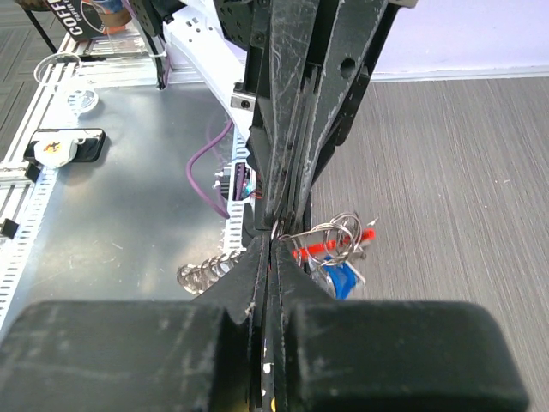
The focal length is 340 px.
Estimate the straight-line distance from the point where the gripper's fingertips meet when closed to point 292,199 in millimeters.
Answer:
25

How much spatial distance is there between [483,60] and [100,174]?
0.818 m

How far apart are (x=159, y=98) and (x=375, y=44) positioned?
25.27 inches

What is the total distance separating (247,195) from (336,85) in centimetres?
44.0

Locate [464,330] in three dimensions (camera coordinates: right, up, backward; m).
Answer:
(0.019, -0.012, -0.033)

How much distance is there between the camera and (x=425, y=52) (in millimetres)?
703

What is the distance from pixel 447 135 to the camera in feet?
2.009

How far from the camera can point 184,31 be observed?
447 millimetres

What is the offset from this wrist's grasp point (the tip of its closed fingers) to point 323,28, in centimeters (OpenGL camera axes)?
(2.5, 9.8, -0.2)

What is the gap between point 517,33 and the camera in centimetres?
65.6

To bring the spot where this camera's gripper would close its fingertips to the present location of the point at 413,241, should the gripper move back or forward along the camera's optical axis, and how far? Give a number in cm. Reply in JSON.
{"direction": "forward", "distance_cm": 37.4}

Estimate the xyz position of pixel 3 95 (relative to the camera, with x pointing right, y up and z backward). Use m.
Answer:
(-1.494, 0.604, -1.827)

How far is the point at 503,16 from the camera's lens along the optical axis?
0.629 m

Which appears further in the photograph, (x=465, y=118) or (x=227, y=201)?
(x=465, y=118)

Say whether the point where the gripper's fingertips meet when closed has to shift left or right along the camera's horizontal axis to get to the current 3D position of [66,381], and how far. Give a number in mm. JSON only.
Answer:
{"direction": "left", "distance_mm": 16}

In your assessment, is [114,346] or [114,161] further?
[114,161]

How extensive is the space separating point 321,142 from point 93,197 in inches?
22.34

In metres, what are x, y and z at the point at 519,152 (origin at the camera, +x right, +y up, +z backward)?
(0.428, 0.094, -0.584)

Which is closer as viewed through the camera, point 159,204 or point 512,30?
point 159,204

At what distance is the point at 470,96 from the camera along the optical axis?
2.132 feet

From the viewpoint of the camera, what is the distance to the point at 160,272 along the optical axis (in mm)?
527

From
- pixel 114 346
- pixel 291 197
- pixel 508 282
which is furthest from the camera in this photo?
pixel 508 282

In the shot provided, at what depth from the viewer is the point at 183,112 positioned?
26.91 inches

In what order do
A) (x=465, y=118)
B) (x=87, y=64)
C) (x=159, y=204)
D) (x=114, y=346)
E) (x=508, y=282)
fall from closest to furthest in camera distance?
1. (x=114, y=346)
2. (x=508, y=282)
3. (x=159, y=204)
4. (x=465, y=118)
5. (x=87, y=64)

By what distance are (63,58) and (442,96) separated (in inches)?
33.57

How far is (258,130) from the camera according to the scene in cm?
20.4

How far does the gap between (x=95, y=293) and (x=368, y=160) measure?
50.2 cm
